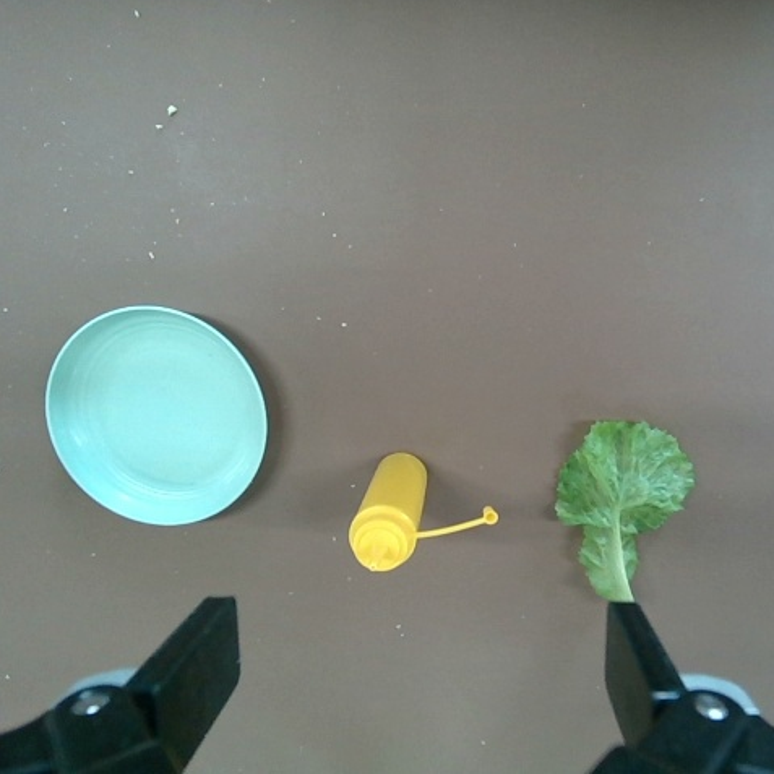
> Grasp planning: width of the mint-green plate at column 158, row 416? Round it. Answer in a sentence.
The true width of the mint-green plate at column 158, row 416 is 20 centimeters.
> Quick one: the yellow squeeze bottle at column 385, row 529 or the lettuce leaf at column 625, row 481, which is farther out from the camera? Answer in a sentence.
Looking at the lettuce leaf at column 625, row 481 and the yellow squeeze bottle at column 385, row 529, the one further back is the lettuce leaf.
